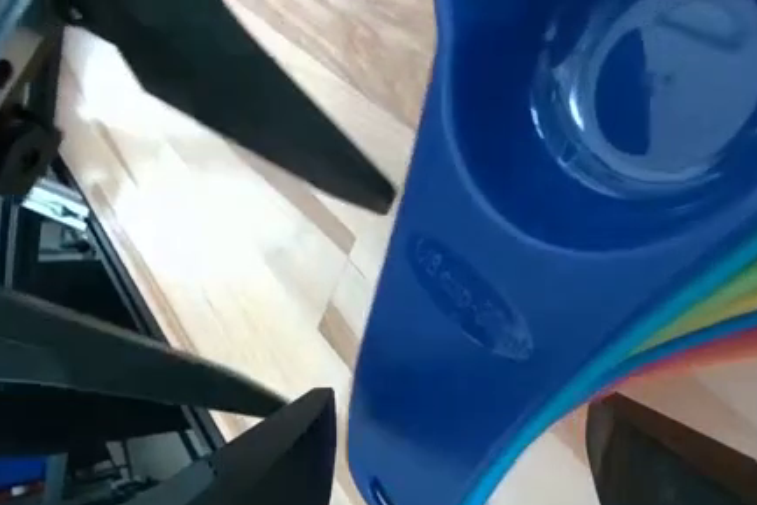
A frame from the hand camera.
In this image, how far are the gripper's fingertips from the blue handle at (447, 332)? (Unit: metres)
0.022m.
